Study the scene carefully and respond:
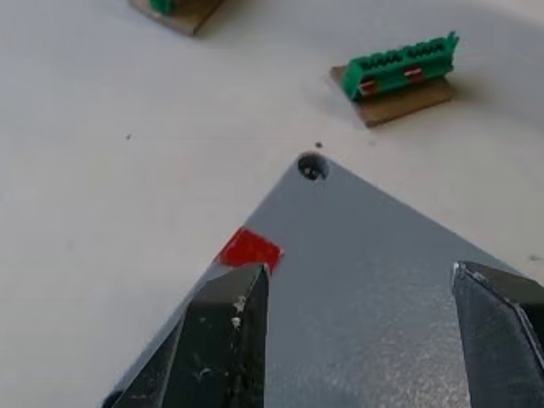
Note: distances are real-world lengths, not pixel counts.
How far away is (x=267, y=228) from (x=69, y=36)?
13.5cm

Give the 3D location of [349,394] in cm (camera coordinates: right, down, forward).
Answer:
(1.5, 3.6, 12.0)

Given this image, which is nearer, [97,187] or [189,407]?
[189,407]

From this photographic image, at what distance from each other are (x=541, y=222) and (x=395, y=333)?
0.401ft

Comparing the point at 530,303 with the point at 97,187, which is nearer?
the point at 530,303

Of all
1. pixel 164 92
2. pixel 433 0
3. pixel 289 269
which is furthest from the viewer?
pixel 433 0

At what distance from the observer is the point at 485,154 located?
24.0 centimetres

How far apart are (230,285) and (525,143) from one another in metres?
0.195

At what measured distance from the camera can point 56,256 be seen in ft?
0.602

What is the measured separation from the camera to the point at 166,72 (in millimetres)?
232

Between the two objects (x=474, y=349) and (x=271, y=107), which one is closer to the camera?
(x=474, y=349)

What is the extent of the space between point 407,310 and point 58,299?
0.097 metres

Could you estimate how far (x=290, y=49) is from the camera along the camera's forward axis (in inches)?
9.92

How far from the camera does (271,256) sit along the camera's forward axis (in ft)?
0.439

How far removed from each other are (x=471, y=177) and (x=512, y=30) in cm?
9.5

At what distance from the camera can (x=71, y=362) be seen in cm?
16.7

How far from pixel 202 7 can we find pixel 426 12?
10.0 centimetres

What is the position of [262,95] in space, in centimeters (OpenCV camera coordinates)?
(-0.3, -3.9, 23.6)

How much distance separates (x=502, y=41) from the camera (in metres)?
0.281

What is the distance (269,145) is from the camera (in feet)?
0.732

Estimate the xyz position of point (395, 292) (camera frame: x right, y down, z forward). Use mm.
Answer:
(26, 19, 135)

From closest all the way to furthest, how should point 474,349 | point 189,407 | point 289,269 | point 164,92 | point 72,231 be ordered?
point 189,407, point 474,349, point 289,269, point 72,231, point 164,92

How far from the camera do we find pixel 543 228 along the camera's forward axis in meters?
0.225
